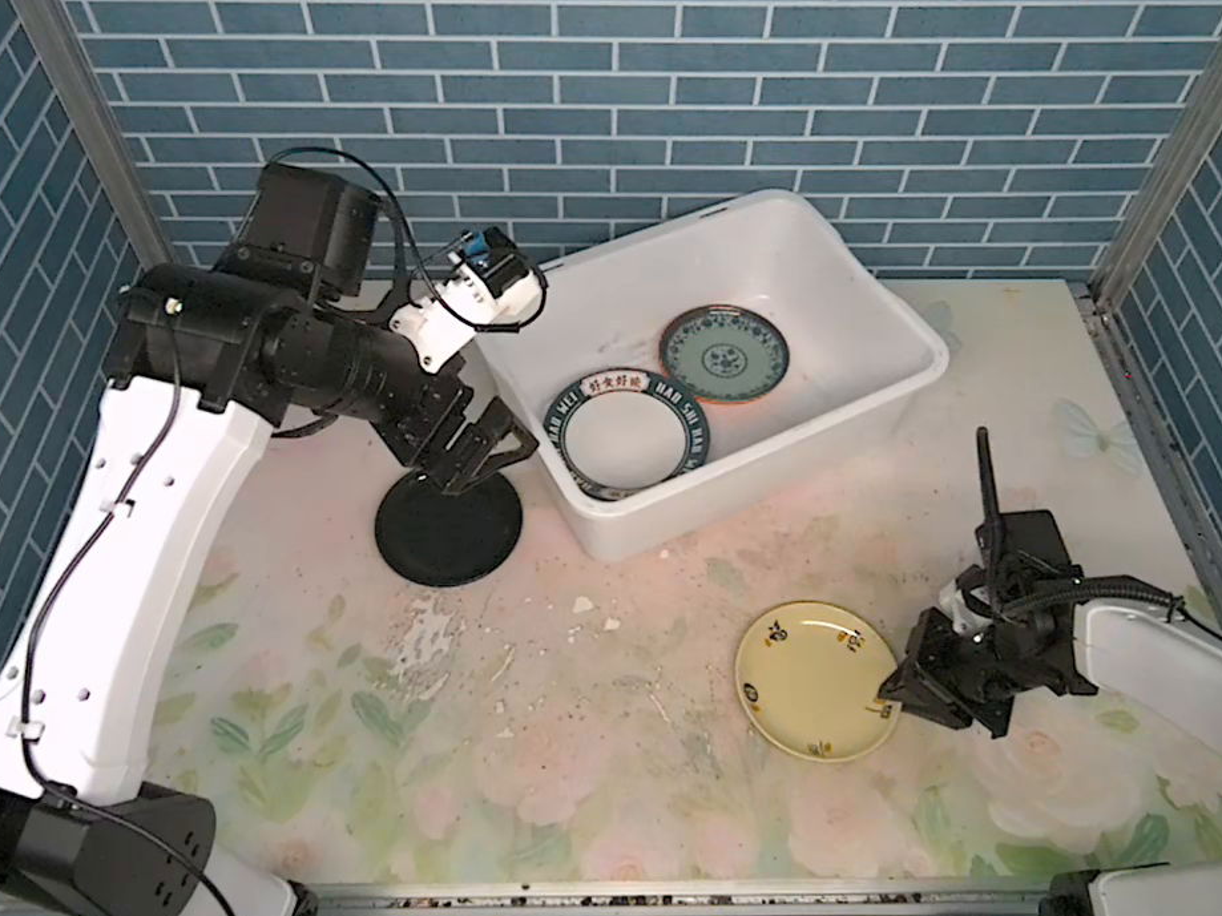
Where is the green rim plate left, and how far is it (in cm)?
(621, 435), 106.8 cm
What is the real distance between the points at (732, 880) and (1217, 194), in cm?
87.4
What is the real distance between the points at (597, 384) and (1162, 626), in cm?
63.1
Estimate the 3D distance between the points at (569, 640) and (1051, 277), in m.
0.778
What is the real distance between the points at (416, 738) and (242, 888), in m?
0.292
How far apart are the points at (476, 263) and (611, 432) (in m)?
0.496
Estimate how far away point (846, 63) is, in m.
1.028
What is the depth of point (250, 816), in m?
0.836
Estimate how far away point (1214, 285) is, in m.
1.075
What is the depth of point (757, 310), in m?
1.207
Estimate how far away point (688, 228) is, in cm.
109.4
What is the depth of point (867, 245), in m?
1.218
